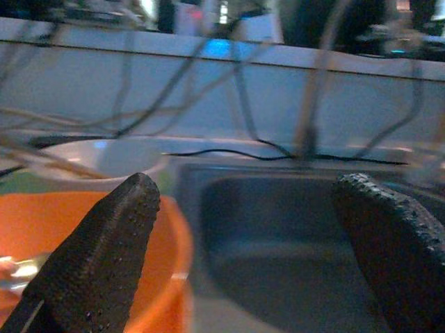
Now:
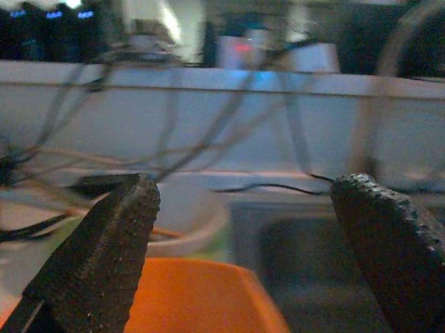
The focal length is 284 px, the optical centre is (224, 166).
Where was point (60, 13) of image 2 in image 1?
out of view
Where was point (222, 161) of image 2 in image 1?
[176, 126]
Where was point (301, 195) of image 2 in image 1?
[250, 160]
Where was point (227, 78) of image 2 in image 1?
[180, 43]
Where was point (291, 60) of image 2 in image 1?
[241, 29]
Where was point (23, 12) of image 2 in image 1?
out of view
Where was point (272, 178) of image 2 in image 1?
[224, 143]
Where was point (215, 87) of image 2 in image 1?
[168, 52]
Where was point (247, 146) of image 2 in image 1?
[199, 111]
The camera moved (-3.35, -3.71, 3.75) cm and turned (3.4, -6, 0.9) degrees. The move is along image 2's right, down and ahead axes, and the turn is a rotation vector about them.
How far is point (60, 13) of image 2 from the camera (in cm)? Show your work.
In image 1: out of view, so can't triangulate
Estimated depth: about 51.1 cm
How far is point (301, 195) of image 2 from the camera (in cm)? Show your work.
In image 1: (250, 160)
Lens distortion: small
Corrected for the turn = (250, 160) rotated by (-3.4, 6, -0.9) degrees = (280, 176)
Parallax in x = 280 - 301 = -21 px
Pixels from centre = 280 - 224 = 56 px
Depth = (focal length * move right - pixels from centre * move ahead) / parallax = (284 * (-3.35) - 56 * 3.75) / (-21) = (-951.4 - 210) / (-21) = -1161.4 / (-21) = 55.3 cm
